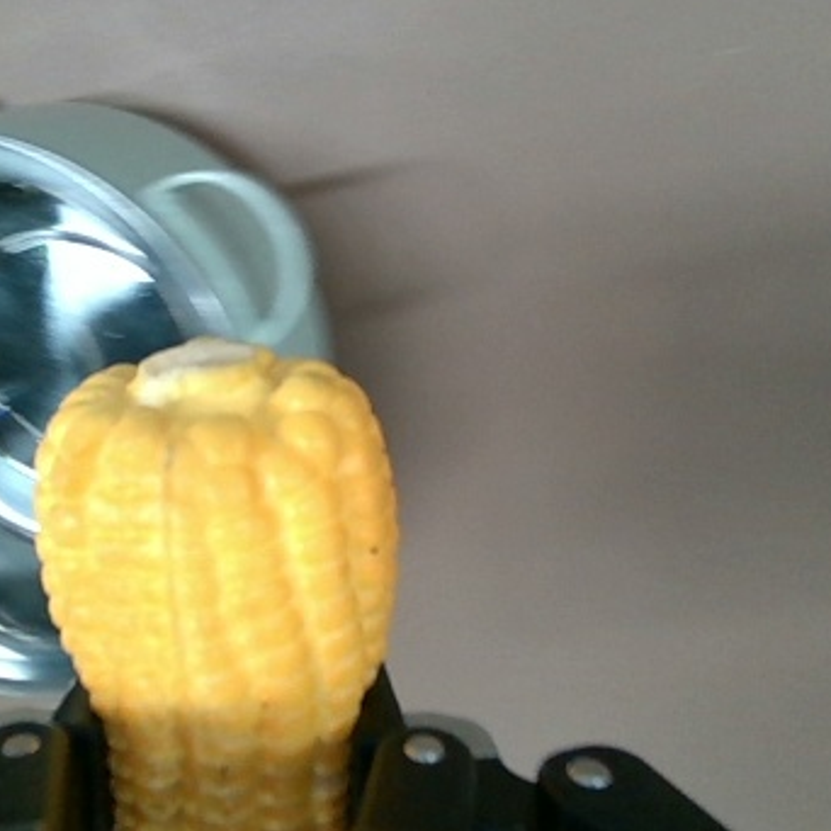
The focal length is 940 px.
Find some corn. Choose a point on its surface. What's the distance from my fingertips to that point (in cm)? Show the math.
Where the fingertips would meet: pixel (248, 674), depth ~ 16.4 cm
Corn: pixel (215, 504), depth ~ 10.9 cm
Forward = object depth - fingertip depth = 10.9 - 16.4 = -5.5 cm
Right of the fingertips ~ 0.0 cm
Down from the fingertips ~ -4.0 cm
Total distance = sqrt(forward**2 + right**2 + down**2) = sqrt((-5.5)**2 + 0.0**2 + (-4.0)**2) = 6.8 cm
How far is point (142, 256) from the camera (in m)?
0.341
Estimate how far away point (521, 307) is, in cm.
44.2
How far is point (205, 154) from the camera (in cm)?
38.5
